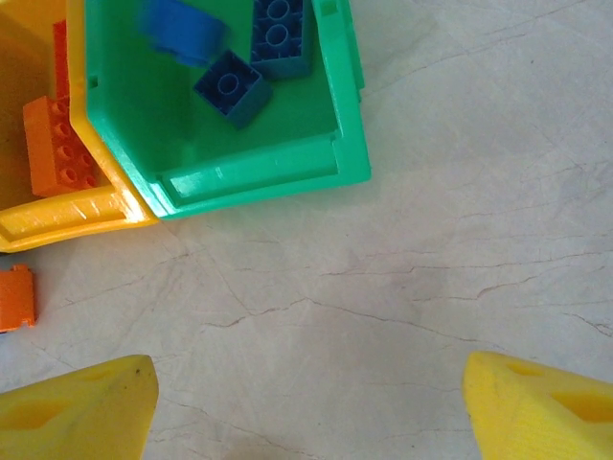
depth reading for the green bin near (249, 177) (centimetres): 19.0
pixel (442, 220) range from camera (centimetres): 19.8
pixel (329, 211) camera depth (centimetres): 21.6
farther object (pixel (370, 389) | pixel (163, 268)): pixel (163, 268)
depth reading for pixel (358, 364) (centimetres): 20.1
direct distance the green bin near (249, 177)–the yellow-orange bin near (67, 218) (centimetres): 11.6
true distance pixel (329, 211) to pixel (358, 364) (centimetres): 8.6
